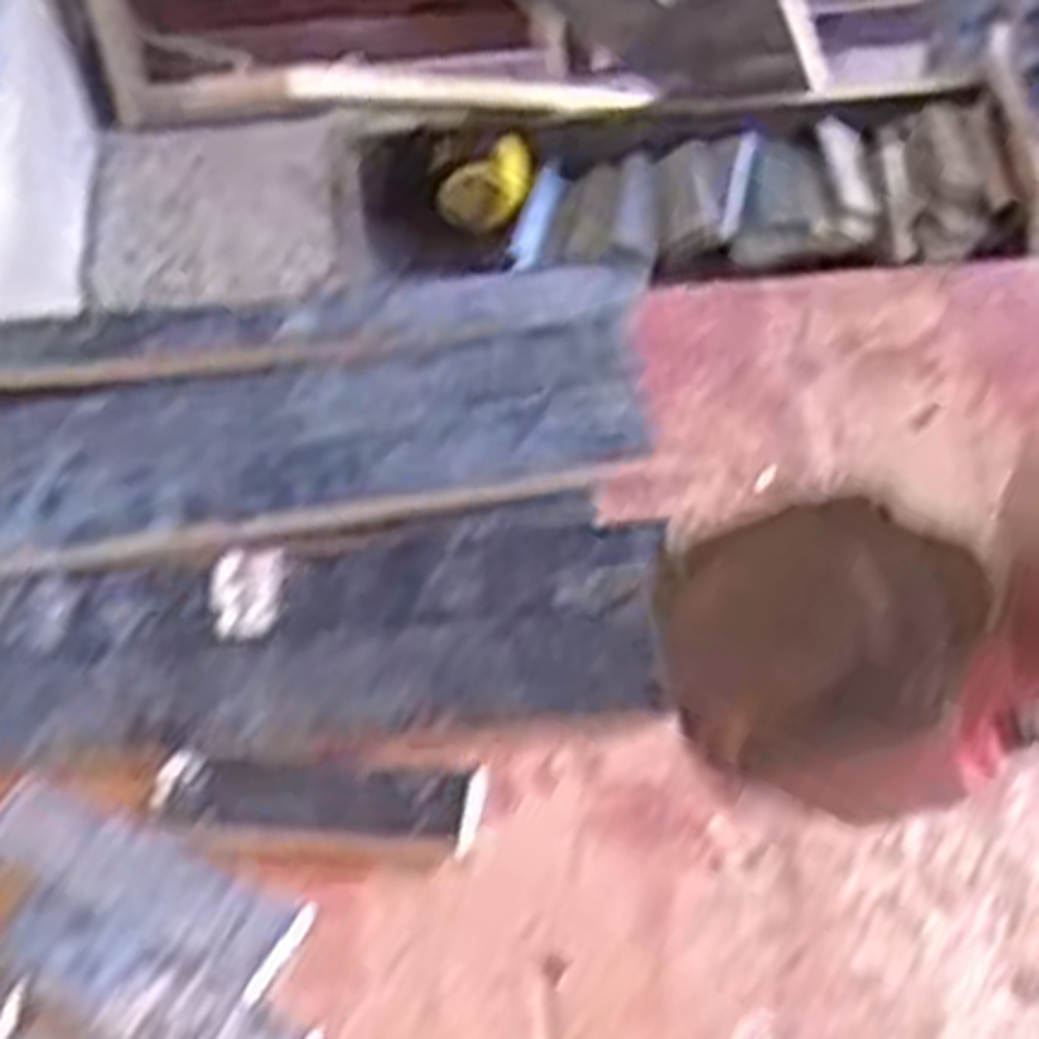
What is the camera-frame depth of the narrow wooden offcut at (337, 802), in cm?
95.7
